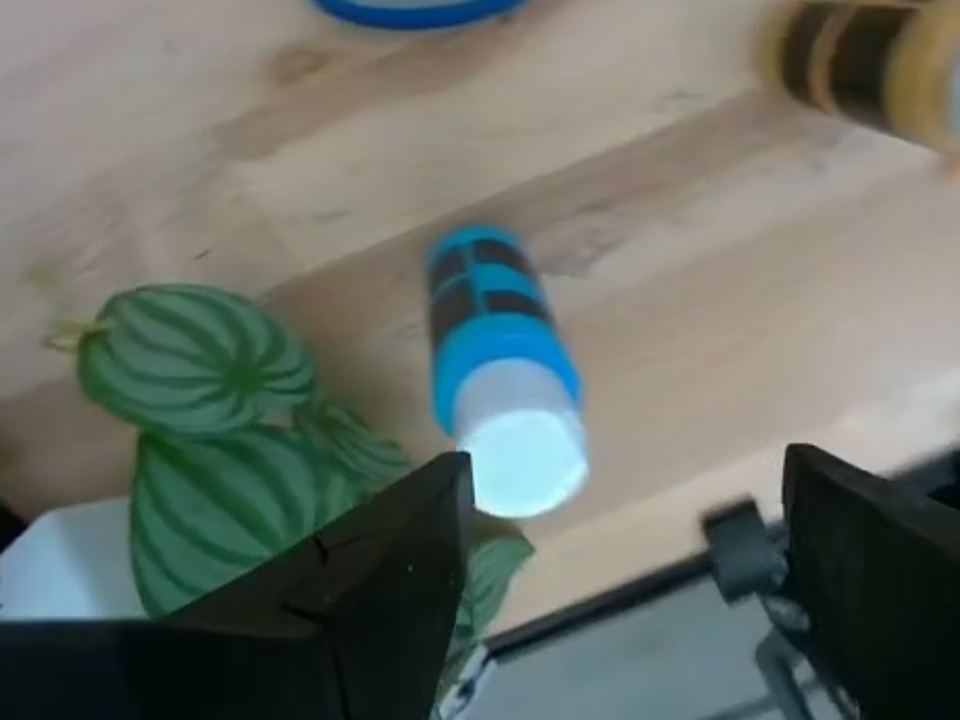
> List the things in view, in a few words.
Blue bottle, striped-leaf plant, yellowish banded object, blue-rimmed object, black gripper, wooden surface
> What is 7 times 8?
7 times 8 is 56.
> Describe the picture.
A black gripper is over a wooden surface with a blue bottle with a white cap, a striped-leaf plant, and a yellowish object with dark bands.
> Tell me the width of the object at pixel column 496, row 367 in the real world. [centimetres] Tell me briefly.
3.2 centimeters, roughly.
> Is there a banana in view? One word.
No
